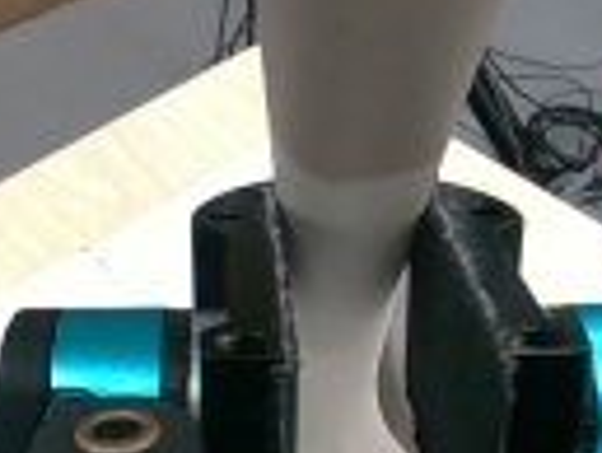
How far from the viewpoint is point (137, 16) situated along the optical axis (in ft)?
6.651

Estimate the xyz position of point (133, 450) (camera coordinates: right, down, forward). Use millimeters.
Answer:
(-11, 15, 65)

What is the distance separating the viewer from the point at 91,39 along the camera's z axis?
77.80 inches

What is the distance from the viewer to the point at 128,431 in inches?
2.68

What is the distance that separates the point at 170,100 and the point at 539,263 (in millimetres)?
264

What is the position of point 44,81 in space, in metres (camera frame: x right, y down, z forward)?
(-0.487, -0.273, 1.893)

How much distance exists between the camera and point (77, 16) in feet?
6.733

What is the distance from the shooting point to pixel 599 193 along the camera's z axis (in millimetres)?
1500

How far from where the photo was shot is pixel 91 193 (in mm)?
586

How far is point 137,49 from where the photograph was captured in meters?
1.940

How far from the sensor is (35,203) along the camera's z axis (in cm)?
58.5

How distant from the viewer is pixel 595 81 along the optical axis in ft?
5.619

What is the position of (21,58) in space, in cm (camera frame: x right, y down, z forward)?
(-54.9, -32.8, 195.6)
